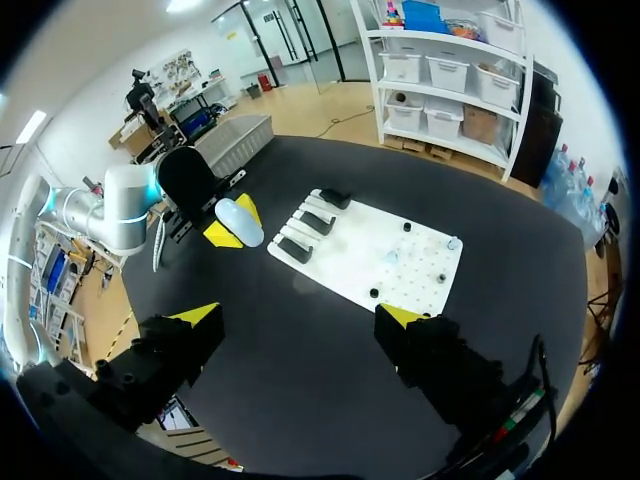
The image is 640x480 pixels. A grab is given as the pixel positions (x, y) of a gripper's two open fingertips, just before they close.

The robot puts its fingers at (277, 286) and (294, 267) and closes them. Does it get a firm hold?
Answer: No

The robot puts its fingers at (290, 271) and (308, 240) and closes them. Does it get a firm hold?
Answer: Yes

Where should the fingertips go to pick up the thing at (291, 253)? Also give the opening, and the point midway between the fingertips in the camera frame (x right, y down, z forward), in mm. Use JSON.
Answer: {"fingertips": [[292, 266], [306, 245]], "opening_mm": 43, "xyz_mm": [-13, 36, 340]}

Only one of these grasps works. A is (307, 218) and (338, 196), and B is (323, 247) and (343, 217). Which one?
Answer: B

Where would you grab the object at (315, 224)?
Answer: [[313, 237], [326, 218]]

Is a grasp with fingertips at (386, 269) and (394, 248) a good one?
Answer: Yes

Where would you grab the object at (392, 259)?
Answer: [[372, 252], [411, 266]]

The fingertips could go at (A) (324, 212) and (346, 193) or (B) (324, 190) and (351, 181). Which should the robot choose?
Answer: A

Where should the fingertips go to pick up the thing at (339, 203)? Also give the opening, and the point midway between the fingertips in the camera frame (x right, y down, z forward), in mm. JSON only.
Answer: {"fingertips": [[329, 216], [346, 190]], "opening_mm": 67, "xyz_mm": [56, -54, 374]}

